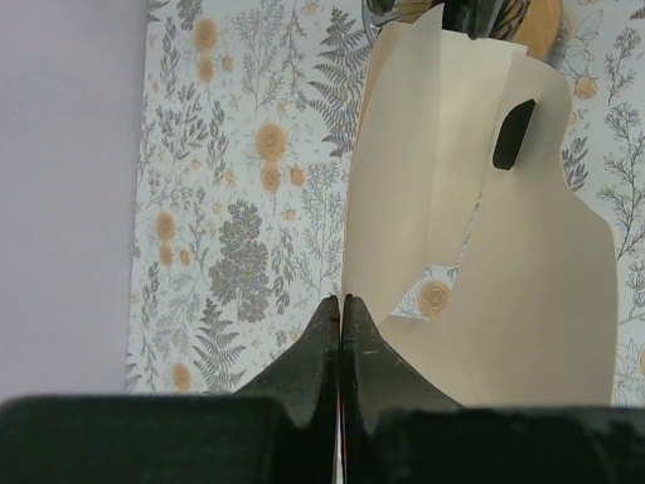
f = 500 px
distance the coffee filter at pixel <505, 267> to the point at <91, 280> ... 65.7 cm
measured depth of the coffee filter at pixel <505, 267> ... 18.3 cm
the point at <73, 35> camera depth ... 62.1 cm
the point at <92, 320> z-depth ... 72.3 cm
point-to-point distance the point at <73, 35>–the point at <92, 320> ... 38.2 cm
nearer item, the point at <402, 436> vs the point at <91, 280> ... the point at <402, 436>
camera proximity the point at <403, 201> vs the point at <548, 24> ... the point at <403, 201>
